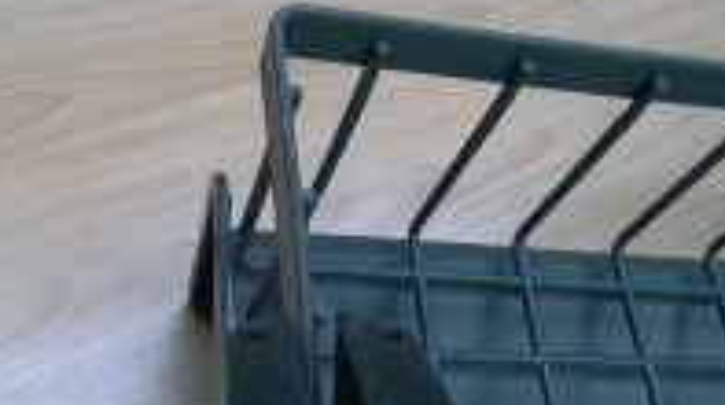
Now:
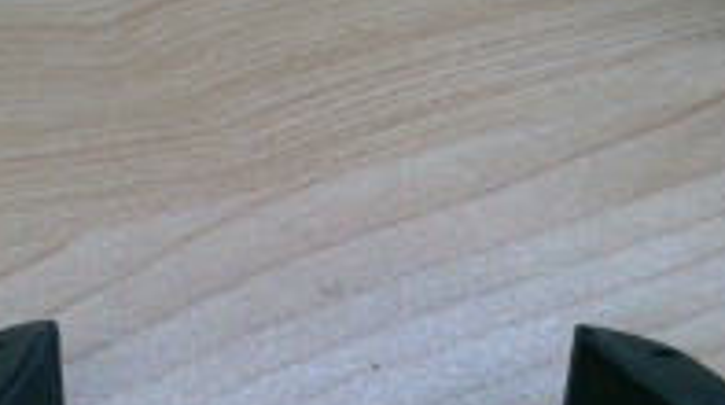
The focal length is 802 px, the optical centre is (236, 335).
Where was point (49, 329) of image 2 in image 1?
on the gripper
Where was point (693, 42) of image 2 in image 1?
out of view
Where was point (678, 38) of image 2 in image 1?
out of view
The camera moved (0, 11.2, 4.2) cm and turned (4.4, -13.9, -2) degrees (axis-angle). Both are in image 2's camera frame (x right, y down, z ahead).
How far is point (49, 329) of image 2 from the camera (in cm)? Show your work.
Match in image 1: it moves with the camera, so can't triangulate
Depth ≈ 8.9 cm
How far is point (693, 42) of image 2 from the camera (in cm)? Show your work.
Match in image 1: out of view, so can't triangulate
Depth ≈ 14.9 cm
